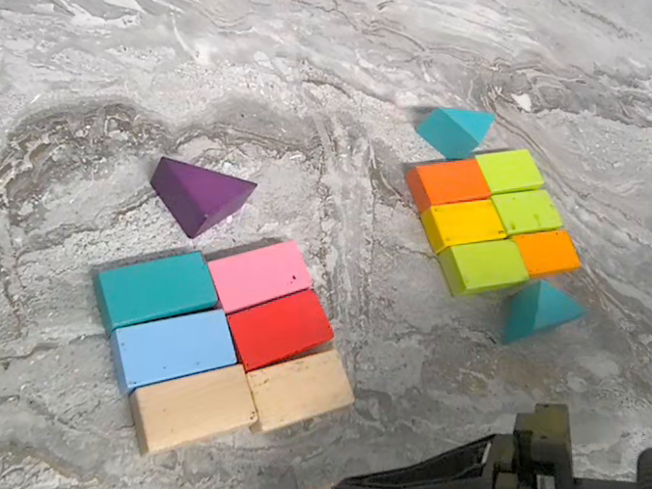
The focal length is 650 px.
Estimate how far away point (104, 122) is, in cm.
38.9
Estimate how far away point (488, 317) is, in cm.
43.9
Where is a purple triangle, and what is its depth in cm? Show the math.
Location: (205, 193)
Edge pixels: (152, 188), (234, 214)
Apparent span = sqrt((234 - 152)^2 + (214 - 188)^2) = 86 px
Real span ≈ 5.0 cm
Depth = focal length * real span / apparent span = 650 * 5.0 / 86 = 37.8 cm
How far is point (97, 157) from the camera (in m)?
0.378
